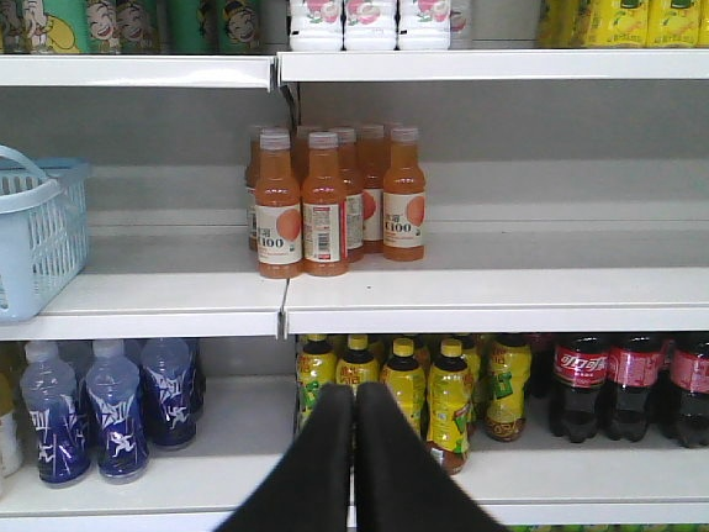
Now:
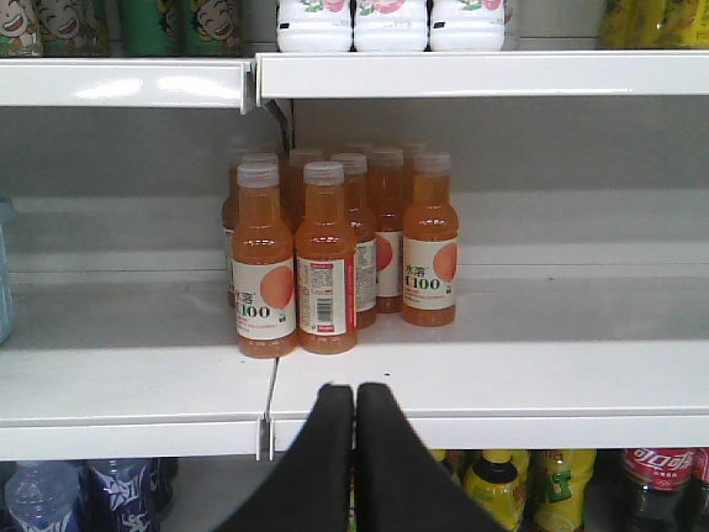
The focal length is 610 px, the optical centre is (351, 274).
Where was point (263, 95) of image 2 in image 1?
[282, 80]
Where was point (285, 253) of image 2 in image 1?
[294, 199]
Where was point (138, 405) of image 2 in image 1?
[190, 303]
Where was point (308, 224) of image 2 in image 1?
[311, 177]
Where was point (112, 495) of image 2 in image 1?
[162, 390]
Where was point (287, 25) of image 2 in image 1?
[297, 32]
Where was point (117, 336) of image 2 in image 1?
[167, 266]
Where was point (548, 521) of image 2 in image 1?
[495, 414]
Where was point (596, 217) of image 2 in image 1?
[539, 183]
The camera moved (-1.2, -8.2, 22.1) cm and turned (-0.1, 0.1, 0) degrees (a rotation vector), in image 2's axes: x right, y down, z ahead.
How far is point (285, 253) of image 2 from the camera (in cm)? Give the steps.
Same point in image 1: (294, 199)
Lens distortion: small
Corrected for the turn = (294, 199) rotated by (0.1, -0.1, 0) degrees = (293, 198)
Shift in y = 198 - 253 = -55 px
Pixels from centre = 198 - 274 = -76 px
Depth = (focal length · move down - pixels from centre · move ahead) / shift = (610 · (-8.2) - (-76) · 22.1) / (-55) = (-5002 - (-1679.6)) / (-55) = -3322.4 / (-55) = 60.4 cm
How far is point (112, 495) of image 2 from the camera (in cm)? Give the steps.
Same point in image 1: (162, 390)
Lens distortion: small
Corrected for the turn = (162, 390) rotated by (0.1, -0.1, 0) degrees = (161, 389)
Shift in y = 389 - 495 = -106 px
Pixels from centre = 389 - 274 = 115 px
Depth = (focal length · move down - pixels from centre · move ahead) / shift = (610 · (-8.2) - 115 · 22.1) / (-106) = (-5002 - 2541.5) / (-106) = -7543.5 / (-106) = 71.2 cm
